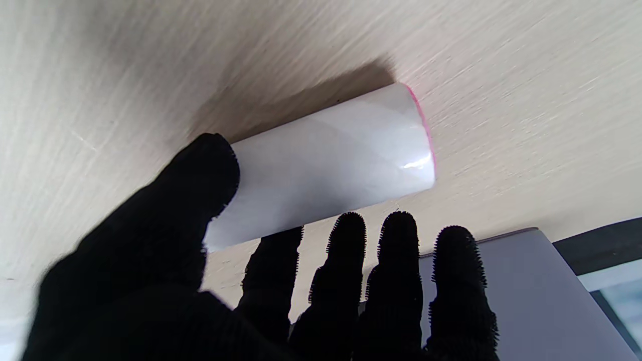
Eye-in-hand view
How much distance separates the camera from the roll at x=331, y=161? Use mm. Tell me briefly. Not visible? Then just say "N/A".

About 97 mm from the camera.

